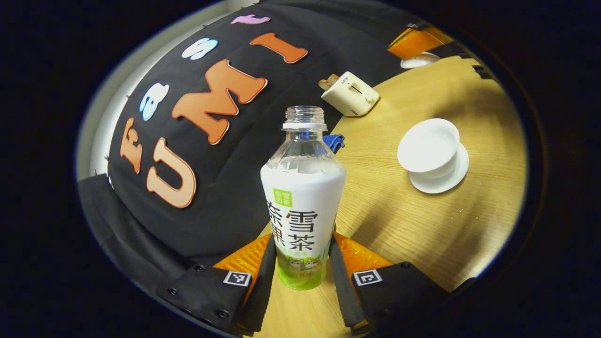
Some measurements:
> Can you tell how far point (214, 77) is from the camera (millimeters)? Reply in plain English.
Point (214, 77) lies at roughly 426 mm from the camera.
> does point (209, 182) sit further than 330 mm away from the lens
Yes or no?
yes
> Which one's further back, point (332, 188) or point (301, 73)? Reply in plain English.
Of point (332, 188) and point (301, 73), the one sitting further away is point (301, 73).
> Can you tell if point (358, 170) is more than 400 mm away from the camera? Yes or no?
no
> What's the distance between point (209, 182) and point (387, 74) (millimeters)? Reply in plain English.
The real-world distance between point (209, 182) and point (387, 74) is approximately 900 mm.
